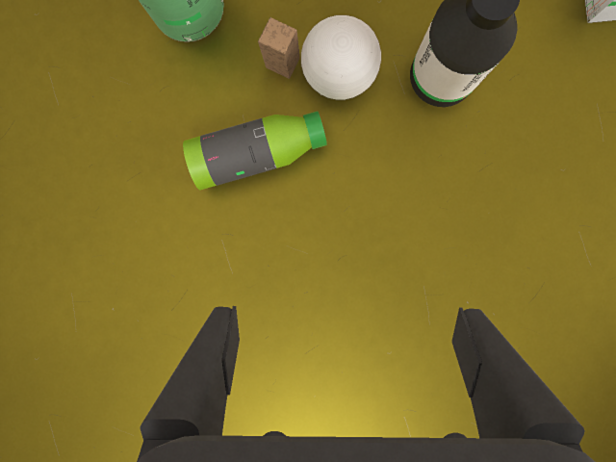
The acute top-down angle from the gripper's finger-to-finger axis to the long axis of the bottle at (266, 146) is 16 deg.
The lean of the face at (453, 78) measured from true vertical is 0 deg.
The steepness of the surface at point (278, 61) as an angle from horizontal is 90 deg.
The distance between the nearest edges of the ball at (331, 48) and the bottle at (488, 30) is 30mm.
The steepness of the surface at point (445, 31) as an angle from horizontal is 59 deg.
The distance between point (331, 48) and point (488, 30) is 117mm.
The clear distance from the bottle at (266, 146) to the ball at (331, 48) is 14mm.
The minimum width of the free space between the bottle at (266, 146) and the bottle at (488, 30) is 90mm.
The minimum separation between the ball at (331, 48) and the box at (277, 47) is 5mm.
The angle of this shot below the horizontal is 87 deg.
